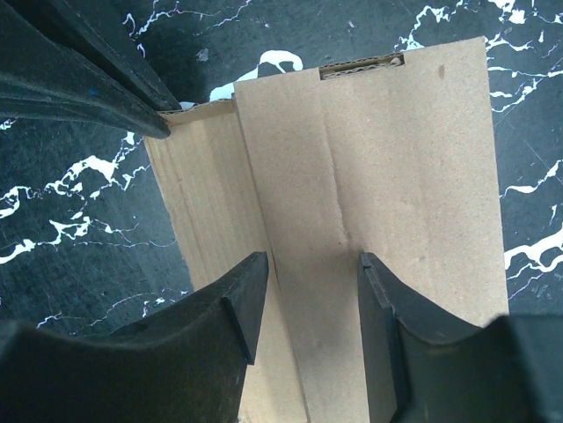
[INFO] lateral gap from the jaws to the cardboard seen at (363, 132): Right by 2 cm.
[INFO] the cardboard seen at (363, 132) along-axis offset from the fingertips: 3 cm.
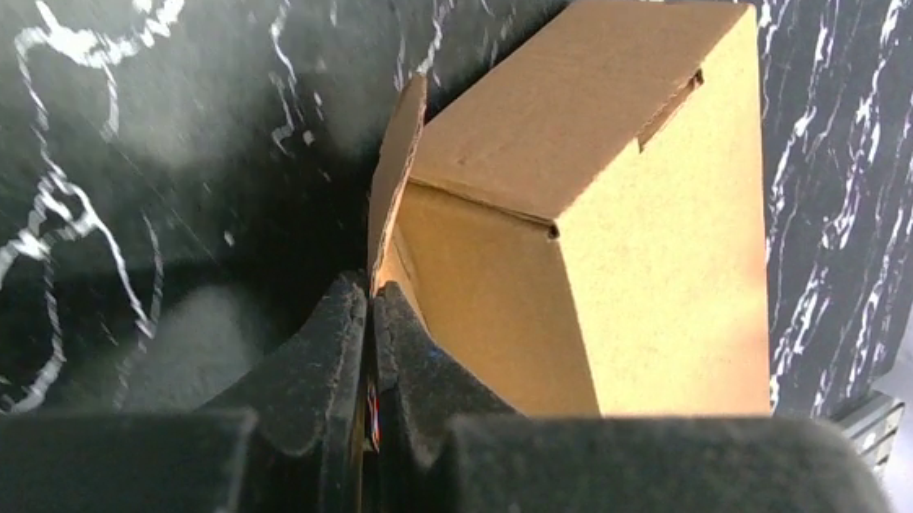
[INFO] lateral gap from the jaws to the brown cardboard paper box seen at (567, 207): Right by 4 cm.
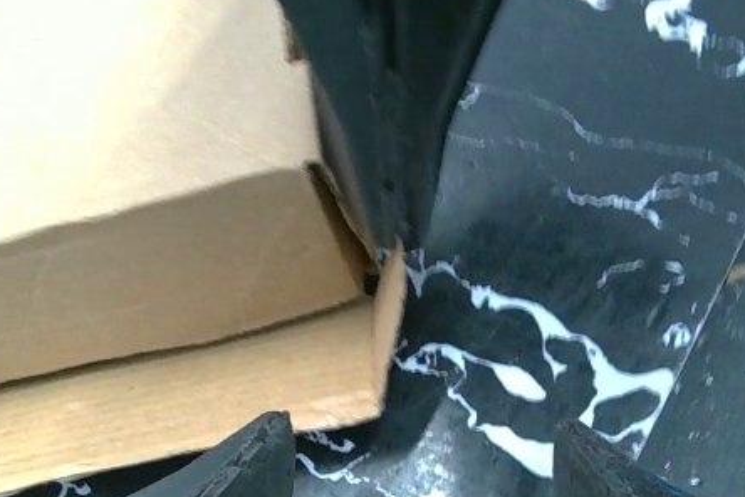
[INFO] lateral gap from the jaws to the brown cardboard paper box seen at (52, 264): Left by 9 cm.
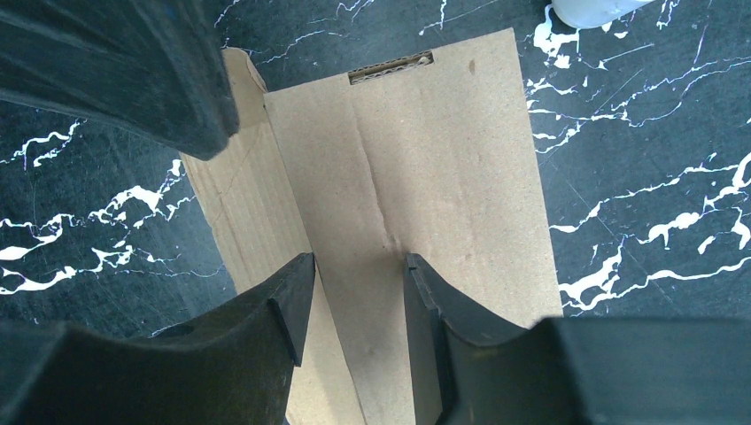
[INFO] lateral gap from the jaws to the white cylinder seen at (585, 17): Right by 10 cm.
